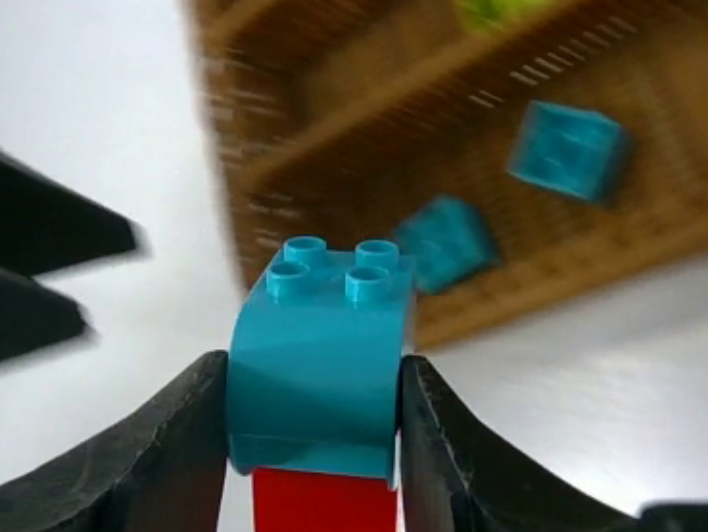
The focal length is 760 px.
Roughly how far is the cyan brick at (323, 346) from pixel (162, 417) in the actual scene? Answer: Looks like 0.045 meters.
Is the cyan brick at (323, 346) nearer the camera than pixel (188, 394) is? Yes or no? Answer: No
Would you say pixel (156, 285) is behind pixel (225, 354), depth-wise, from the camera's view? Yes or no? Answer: Yes
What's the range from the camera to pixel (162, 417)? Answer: Its depth is about 0.104 meters.
